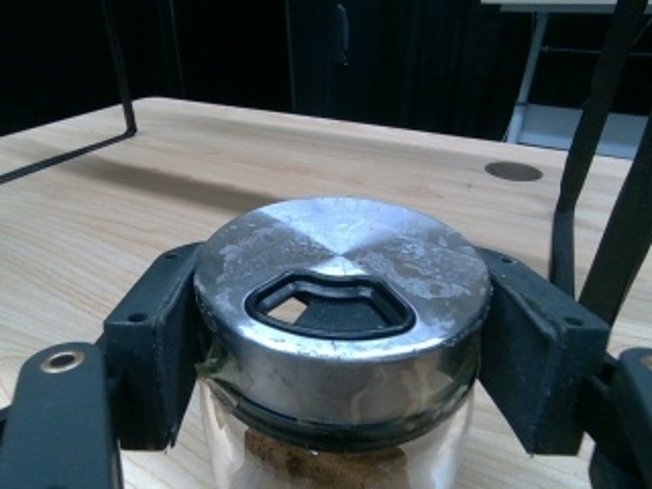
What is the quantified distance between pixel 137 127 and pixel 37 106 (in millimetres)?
834

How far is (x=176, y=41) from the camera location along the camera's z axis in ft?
4.673

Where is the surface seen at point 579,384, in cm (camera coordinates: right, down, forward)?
(4.0, 2.2, 7.2)

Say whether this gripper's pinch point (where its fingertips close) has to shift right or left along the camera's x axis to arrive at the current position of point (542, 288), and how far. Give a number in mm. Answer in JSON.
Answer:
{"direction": "right", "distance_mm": 38}

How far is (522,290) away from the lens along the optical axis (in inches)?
3.19

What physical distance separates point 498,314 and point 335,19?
1571 mm

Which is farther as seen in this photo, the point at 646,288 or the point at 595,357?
the point at 646,288

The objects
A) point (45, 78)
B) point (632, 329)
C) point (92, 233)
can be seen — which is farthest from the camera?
point (45, 78)

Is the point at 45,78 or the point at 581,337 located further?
the point at 45,78

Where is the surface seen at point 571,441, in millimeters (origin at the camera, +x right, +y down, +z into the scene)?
(40, 32, 75)

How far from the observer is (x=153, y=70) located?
1435mm

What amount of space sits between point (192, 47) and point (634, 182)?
154.8 cm

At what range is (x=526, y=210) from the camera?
0.340 meters

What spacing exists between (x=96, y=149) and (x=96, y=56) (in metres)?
1.000

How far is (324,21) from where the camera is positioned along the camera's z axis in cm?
143.8

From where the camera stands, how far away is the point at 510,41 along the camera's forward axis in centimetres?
177.2

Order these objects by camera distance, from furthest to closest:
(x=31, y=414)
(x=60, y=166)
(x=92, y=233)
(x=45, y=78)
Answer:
(x=45, y=78), (x=60, y=166), (x=92, y=233), (x=31, y=414)

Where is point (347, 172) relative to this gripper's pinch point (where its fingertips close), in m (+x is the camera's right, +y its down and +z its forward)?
(0.018, -0.074, 0.292)

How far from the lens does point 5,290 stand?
0.794ft

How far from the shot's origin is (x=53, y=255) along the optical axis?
27.4 cm

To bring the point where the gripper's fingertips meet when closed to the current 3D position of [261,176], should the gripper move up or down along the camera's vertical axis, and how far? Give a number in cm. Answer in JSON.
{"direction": "up", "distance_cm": 7.0}

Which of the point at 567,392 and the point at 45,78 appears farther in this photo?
the point at 45,78

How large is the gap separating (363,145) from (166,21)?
4.017 ft

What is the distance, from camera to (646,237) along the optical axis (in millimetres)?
145

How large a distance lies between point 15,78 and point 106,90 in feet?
0.875

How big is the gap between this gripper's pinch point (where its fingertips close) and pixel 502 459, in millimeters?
106

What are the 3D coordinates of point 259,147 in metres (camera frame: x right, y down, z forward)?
(-0.071, -0.102, 0.464)
